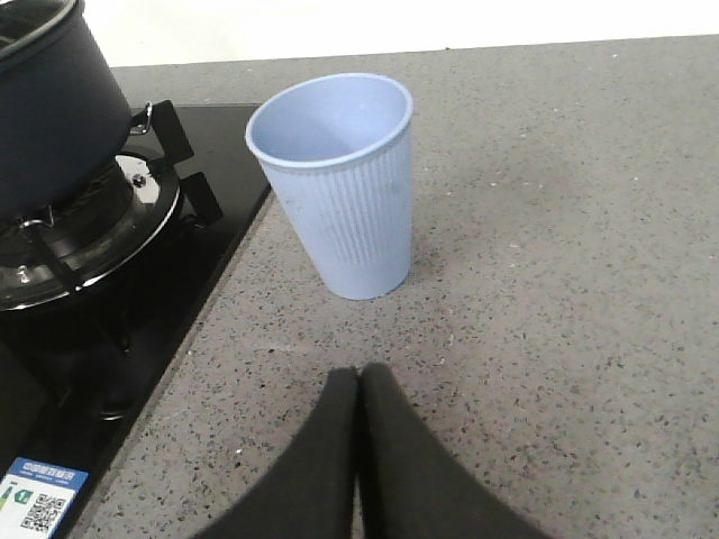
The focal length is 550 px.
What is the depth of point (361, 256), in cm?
28.8
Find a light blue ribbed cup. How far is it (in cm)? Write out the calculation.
Pixel: (330, 143)
Endpoints: (328, 76), (328, 288)
Apparent size = 288 - 76 = 212 px
Real size ≈ 11.7 cm
Distance from the camera = focal length · real size / apparent size = 550 · 11.7 / 212 = 30.4 cm
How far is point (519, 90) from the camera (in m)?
0.456
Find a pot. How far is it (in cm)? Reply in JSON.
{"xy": [65, 115], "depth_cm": 32.0}
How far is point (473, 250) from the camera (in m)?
0.335
